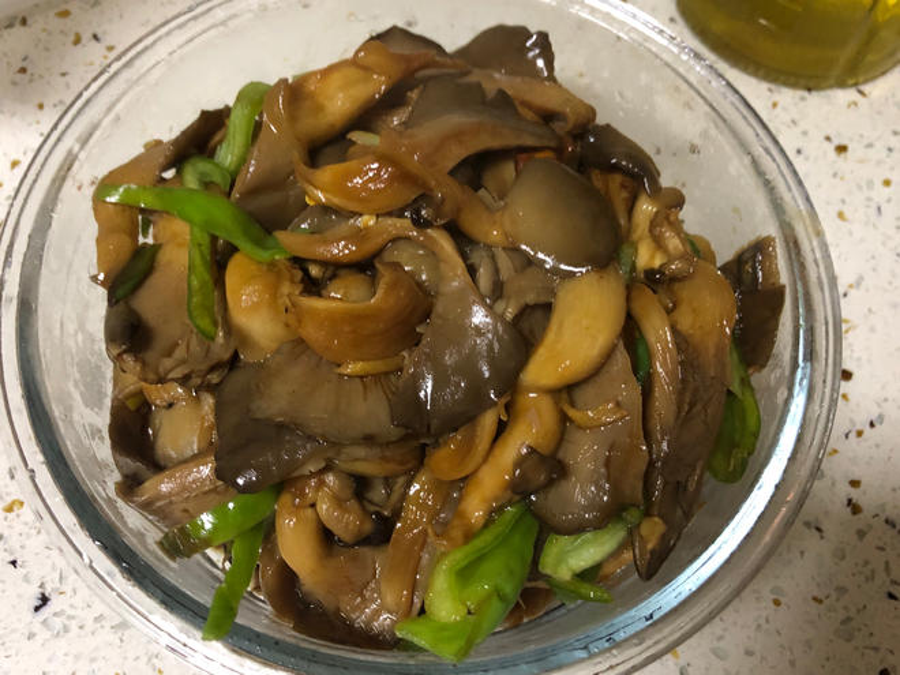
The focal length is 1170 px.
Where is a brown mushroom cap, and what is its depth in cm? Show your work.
Pixel: (597, 456)
Endpoints: (573, 533), (626, 352)
Apparent size = sqrt((626 - 573)**2 + (533 - 352)**2) = 189 px
Real size ~ 4.0 cm
Distance = focal length * real size / apparent size = 1170 * 4.0 / 189 = 24.8 cm
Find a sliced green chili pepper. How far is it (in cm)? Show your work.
Pixel: (201, 216)
Endpoints: (100, 186), (289, 254)
Apparent size = sqrt((289 - 100)**2 + (254 - 186)**2) = 201 px
Real size ~ 4.4 cm
Distance = focal length * real size / apparent size = 1170 * 4.4 / 201 = 25.6 cm
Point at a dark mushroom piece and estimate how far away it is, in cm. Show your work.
Pixel: (694, 405)
Endpoints: (648, 577), (713, 269)
Apparent size = sqrt((713 - 648)**2 + (577 - 269)**2) = 315 px
Real size ~ 6.9 cm
Distance = focal length * real size / apparent size = 1170 * 6.9 / 315 = 25.6 cm
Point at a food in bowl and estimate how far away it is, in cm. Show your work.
Pixel: (422, 342)
Endpoints: (111, 299), (749, 392)
Apparent size = sqrt((749 - 111)**2 + (392 - 299)**2) = 645 px
Real size ~ 14.0 cm
Distance = focal length * real size / apparent size = 1170 * 14.0 / 645 = 25.4 cm
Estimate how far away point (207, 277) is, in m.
0.257
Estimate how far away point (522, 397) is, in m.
0.251
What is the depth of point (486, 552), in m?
0.248
